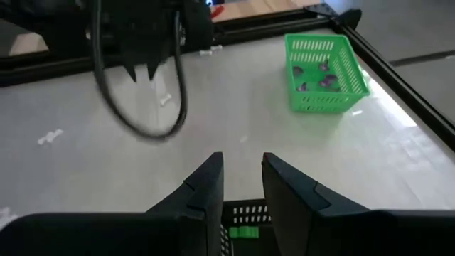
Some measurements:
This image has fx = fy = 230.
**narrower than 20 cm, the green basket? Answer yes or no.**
Yes.

